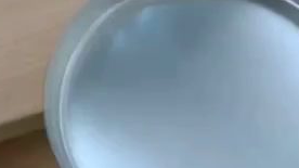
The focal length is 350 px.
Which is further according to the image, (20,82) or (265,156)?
(20,82)

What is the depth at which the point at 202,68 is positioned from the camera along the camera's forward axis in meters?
0.084

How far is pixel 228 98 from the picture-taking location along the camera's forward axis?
0.267 ft

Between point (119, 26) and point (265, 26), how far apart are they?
3.6 centimetres

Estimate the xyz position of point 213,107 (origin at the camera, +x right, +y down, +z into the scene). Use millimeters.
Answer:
(15, 6, 80)

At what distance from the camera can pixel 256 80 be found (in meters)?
0.083

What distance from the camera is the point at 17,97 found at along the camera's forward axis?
13.4cm

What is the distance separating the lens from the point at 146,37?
0.088 meters

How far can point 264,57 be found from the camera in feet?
0.278

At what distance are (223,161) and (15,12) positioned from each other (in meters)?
0.116

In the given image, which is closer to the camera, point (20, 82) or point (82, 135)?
point (82, 135)

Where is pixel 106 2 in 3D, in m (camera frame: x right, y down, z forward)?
(-0.010, -0.019, 0.089)

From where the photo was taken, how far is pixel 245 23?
3.46 inches

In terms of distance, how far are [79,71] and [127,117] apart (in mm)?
16

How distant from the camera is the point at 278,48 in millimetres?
85

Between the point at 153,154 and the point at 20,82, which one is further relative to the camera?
the point at 20,82

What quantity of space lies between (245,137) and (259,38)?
0.026 m

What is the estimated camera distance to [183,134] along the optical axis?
0.255 ft

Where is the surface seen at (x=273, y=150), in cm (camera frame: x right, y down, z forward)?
(2.8, 1.5, 7.5)

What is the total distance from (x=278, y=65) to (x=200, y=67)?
0.019 metres
